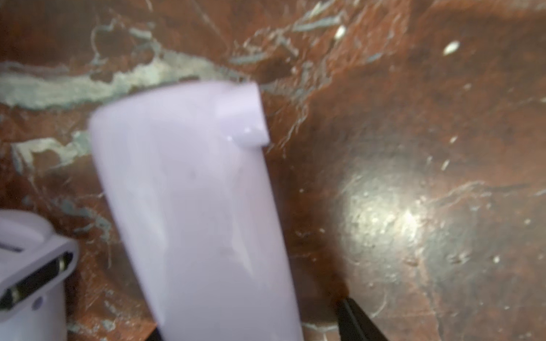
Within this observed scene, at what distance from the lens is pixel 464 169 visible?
79 mm

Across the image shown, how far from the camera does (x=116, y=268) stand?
91mm

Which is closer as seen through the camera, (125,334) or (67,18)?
(67,18)

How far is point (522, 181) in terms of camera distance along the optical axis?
3.17 inches

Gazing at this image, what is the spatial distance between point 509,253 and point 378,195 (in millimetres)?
53

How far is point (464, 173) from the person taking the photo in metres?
0.080

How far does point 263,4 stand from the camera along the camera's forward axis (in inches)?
2.58

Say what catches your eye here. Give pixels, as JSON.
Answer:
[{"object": "lavender flashlight", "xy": [189, 201]}]

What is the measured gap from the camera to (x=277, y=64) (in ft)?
0.230

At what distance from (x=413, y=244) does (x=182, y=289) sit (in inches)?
3.03

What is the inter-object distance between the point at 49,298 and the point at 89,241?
0.019m

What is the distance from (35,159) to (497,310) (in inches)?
6.84

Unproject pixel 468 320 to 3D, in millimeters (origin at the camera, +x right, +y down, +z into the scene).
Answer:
(77, 55, 98)

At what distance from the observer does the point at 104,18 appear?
0.066 meters

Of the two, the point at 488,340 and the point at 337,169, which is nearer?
the point at 337,169

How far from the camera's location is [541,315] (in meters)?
0.097

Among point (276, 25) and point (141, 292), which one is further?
point (141, 292)

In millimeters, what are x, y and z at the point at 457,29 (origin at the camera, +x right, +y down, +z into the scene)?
(49, -35, 68)
